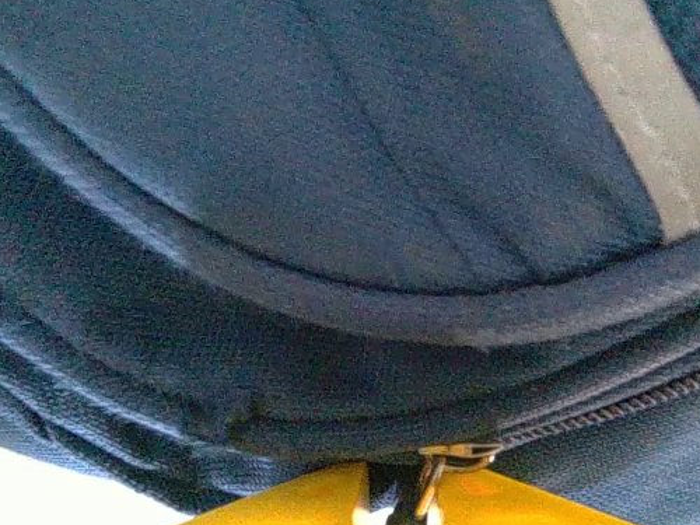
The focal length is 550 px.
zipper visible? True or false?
true
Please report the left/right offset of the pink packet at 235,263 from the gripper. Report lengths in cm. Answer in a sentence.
There isn't a pink packet in this view.
